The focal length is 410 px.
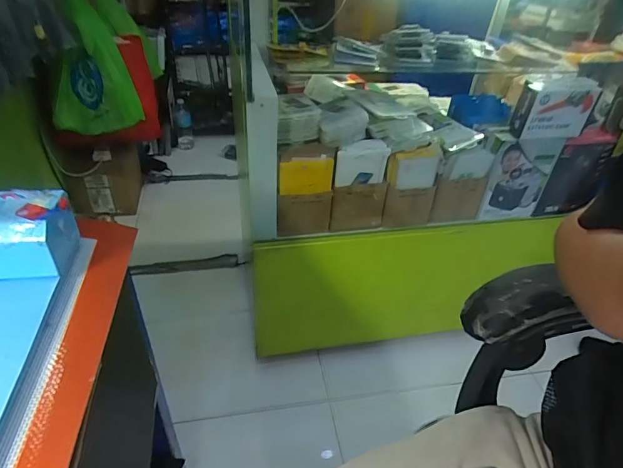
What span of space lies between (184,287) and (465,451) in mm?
1152

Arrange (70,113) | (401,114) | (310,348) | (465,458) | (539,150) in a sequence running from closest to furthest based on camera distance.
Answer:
(465,458)
(401,114)
(539,150)
(310,348)
(70,113)

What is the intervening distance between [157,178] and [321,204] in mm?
1399

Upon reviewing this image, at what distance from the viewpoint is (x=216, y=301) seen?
1365 mm

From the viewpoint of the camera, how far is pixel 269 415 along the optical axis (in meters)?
1.052

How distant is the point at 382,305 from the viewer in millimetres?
1076

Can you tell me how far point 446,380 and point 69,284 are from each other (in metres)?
1.054

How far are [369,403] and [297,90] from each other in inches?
33.04

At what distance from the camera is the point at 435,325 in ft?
3.767

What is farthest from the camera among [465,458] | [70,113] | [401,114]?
[70,113]

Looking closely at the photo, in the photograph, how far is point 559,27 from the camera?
146.4 centimetres

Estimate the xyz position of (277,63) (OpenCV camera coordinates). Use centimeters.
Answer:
(-7.5, -37.7, 90.8)

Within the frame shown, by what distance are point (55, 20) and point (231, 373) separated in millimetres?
1044

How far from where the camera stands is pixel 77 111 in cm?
133.2

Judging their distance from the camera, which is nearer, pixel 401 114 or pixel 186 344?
pixel 401 114

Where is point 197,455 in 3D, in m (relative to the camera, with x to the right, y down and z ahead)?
(-0.270, 0.527, 0.975)

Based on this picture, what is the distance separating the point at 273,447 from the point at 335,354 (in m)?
0.293

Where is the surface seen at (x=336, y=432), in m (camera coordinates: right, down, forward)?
(0.065, 0.508, 1.052)

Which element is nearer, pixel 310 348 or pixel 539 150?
pixel 539 150

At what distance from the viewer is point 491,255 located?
3.438 ft

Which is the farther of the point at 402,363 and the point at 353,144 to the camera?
the point at 402,363

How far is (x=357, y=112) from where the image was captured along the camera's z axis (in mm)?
803

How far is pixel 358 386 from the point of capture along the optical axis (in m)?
1.122
